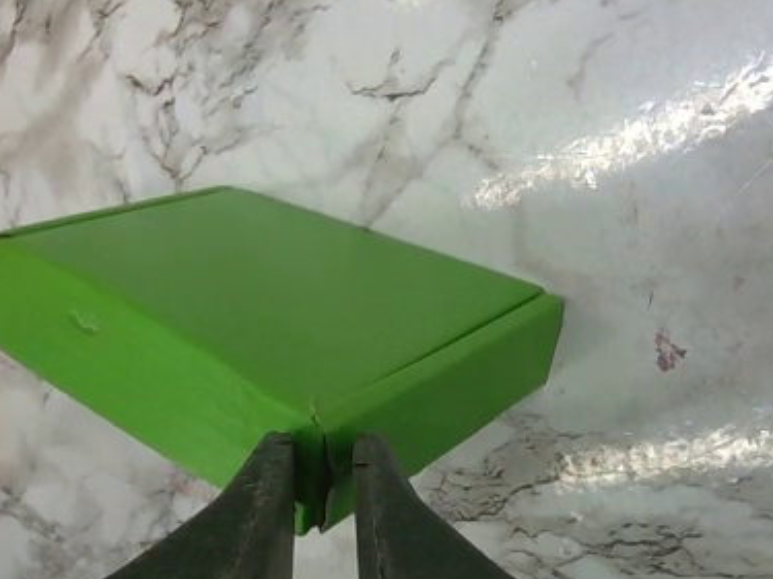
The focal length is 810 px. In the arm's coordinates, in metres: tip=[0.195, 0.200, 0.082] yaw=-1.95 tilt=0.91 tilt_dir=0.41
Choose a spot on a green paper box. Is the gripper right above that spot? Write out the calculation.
Green paper box: at (213, 318)
Spot straight below the gripper: (434, 409)
Error right in the picture ≈ -0.042 m
Error up in the picture ≈ 0.019 m
Picture right, in the arm's axes = (cos(yaw), sin(yaw)) = (cos(-1.95), sin(-1.95)) = (-0.370, -0.929)
Picture up, in the arm's axes = (-sin(yaw), cos(yaw)) = (0.929, -0.370)
Move = error right × picture right + error up × picture up = -0.042 × (-0.370, -0.929) + 0.019 × (0.929, -0.370) = (0.033, 0.032) m
New position = tip + move = (0.195, 0.200) + (0.033, 0.032) = (0.228, 0.232) m
Length of the move = √(0.033² + 0.032²) = 0.046 m
Lined up (within 0.02 m)? 0.046 ≥ 0.02, so no
